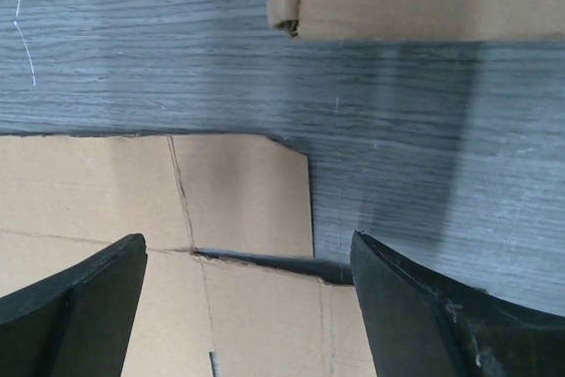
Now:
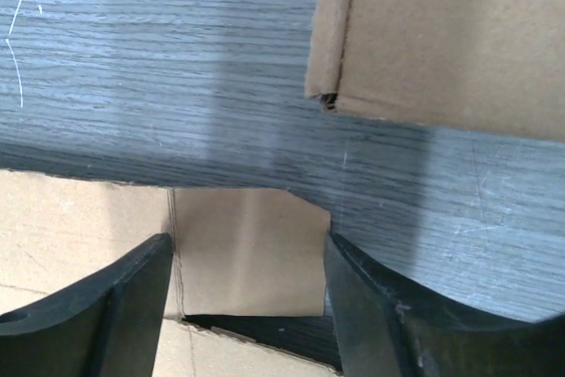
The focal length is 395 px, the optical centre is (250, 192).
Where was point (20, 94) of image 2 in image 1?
[32, 73]
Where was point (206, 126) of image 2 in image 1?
[204, 85]
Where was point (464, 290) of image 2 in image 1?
[464, 225]
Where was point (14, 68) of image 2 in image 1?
[24, 49]
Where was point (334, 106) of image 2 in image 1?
[297, 33]
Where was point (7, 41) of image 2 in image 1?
[15, 23]
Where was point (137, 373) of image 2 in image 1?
on the gripper
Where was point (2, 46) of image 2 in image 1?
[11, 29]
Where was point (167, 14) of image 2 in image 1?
out of view
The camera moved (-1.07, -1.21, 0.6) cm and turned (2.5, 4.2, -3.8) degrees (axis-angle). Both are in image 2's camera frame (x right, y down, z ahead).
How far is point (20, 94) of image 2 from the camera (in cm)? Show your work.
In image 1: (32, 73)
Lens distortion: small
Corrected for the turn = (32, 73) rotated by (-2.5, -4.2, 3.8) degrees = (4, 71)
Shift in y = 71 - 94 = -23 px
Pixels from centre = 71 - 192 = -121 px
Depth = (focal length * move down - pixels from centre * move ahead) / shift = (395 * (-1.21) - (-121) * 0.6) / (-23) = (-477.95 - (-72.6)) / (-23) = -405.35 / (-23) = 17.6 cm
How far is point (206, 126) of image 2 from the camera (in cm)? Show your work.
In image 1: (204, 85)
Lens distortion: small
Corrected for the turn = (204, 85) rotated by (-2.5, -4.2, 3.8) degrees = (182, 99)
Shift in y = 99 - 126 = -27 px
Pixels from centre = 99 - 192 = -93 px
Depth = (focal length * move down - pixels from centre * move ahead) / shift = (395 * (-1.21) - (-93) * 0.6) / (-27) = (-477.95 - (-55.8)) / (-27) = -422.15 / (-27) = 15.6 cm
